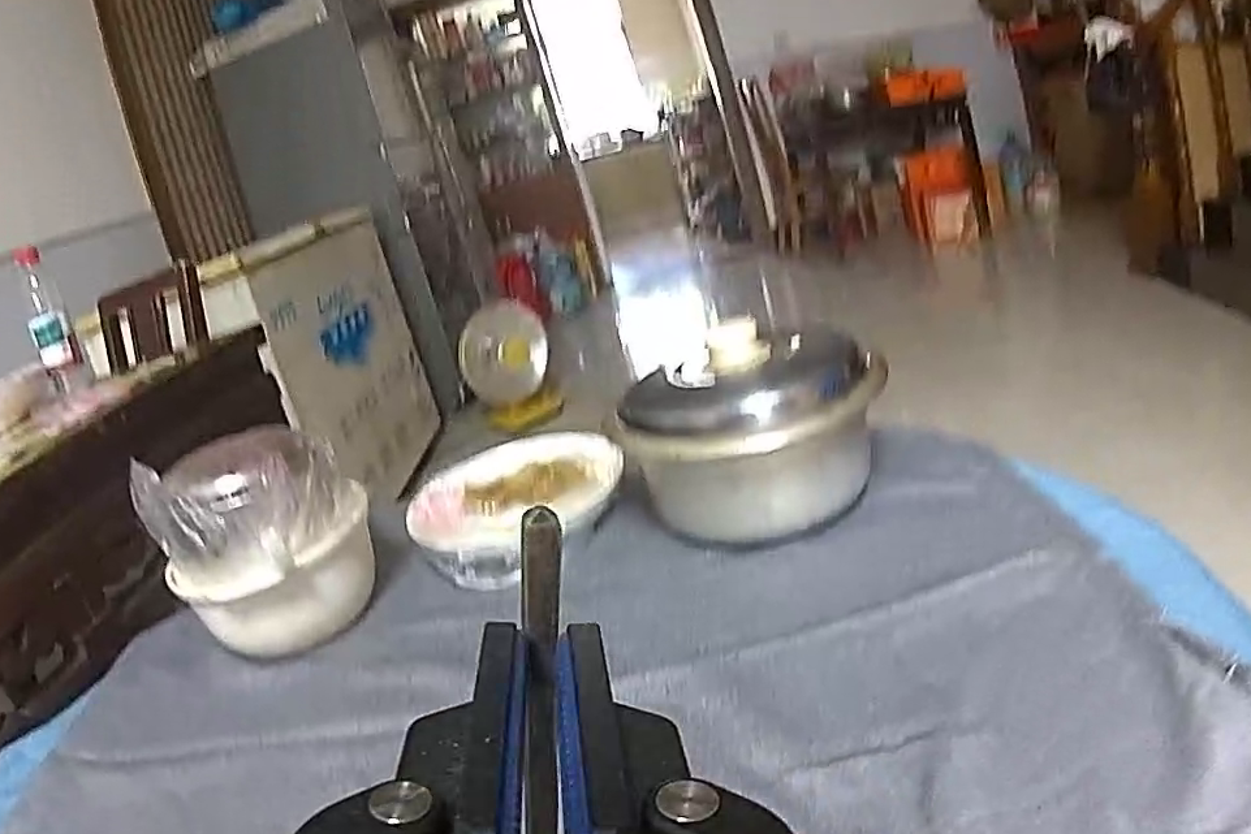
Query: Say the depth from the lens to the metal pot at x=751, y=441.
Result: 0.516 m
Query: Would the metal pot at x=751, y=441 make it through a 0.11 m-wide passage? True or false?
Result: False
